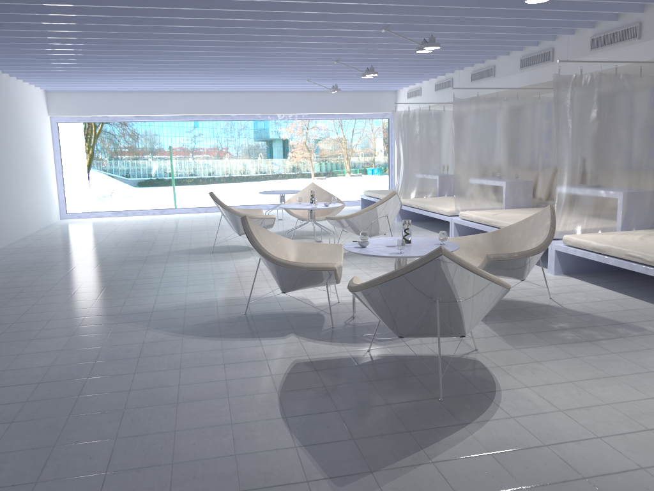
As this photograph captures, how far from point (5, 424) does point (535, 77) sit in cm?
688

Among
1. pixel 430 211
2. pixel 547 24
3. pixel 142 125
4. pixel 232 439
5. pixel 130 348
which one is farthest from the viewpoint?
pixel 142 125

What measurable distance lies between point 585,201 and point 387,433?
3.89 meters

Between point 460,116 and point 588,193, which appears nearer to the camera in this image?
point 588,193

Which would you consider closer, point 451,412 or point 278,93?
point 451,412

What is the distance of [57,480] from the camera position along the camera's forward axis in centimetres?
217

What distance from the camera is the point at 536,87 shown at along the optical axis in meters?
7.66

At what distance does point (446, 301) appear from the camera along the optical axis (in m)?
2.86

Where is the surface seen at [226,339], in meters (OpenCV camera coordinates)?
(-0.67, 0.62, 3.77)

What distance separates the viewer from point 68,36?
5954mm

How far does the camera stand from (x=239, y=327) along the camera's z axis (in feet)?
13.2

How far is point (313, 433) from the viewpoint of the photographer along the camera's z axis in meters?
2.48

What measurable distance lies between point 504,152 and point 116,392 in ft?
20.0

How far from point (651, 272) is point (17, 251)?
7316 mm

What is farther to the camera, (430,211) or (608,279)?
(430,211)

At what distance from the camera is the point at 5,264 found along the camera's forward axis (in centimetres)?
659

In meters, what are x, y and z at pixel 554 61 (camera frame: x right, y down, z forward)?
(2.74, -2.23, 6.84)

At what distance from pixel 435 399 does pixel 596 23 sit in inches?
202

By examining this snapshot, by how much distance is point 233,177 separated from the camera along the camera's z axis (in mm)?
13488

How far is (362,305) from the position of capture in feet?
14.7

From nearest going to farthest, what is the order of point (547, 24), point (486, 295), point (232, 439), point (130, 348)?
point (232, 439) < point (486, 295) < point (130, 348) < point (547, 24)

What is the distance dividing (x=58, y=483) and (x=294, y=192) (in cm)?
784

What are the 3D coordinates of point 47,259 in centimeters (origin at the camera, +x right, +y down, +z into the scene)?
(-340, 17, 690)
